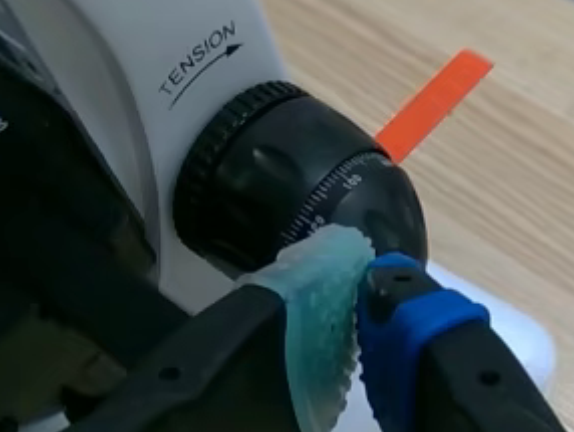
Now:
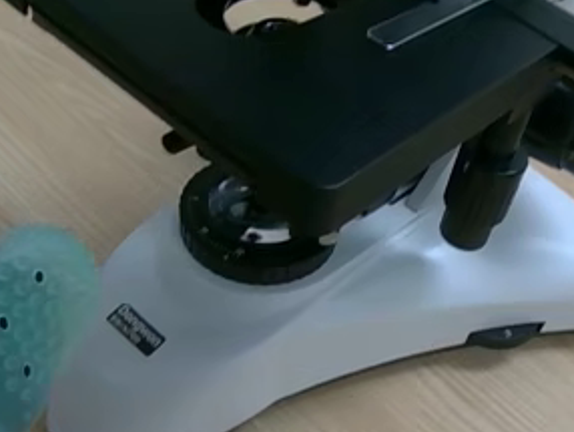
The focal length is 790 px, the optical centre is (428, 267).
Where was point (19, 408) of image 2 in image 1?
on the gripper
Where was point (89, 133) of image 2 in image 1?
out of view
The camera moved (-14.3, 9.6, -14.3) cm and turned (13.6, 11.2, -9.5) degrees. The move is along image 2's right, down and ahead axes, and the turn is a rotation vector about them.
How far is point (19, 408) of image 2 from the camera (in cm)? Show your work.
In image 1: it moves with the camera, so can't triangulate
Depth by eye ~ 10.4 cm
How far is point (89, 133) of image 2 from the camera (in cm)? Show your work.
In image 1: out of view, so can't triangulate
Depth by eye ~ 44.3 cm
